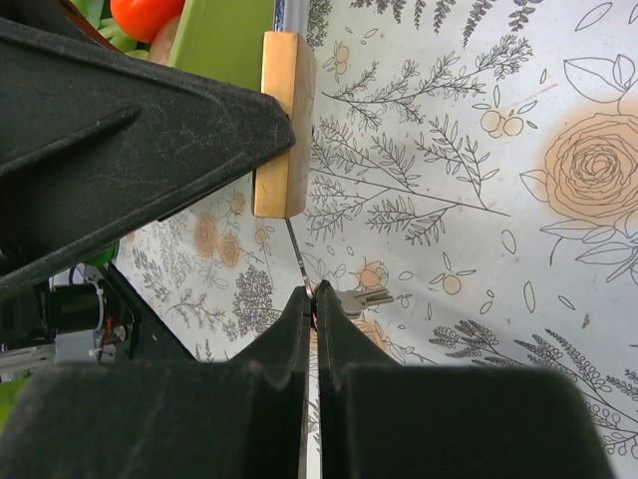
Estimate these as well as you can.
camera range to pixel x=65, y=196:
9.2 cm
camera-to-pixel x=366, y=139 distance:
22.3 cm
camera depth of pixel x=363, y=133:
22.4 cm
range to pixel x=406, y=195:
20.5 cm
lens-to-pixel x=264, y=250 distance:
28.8 cm
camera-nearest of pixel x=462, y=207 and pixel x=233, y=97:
pixel x=233, y=97
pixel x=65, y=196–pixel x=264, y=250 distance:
19.8 cm
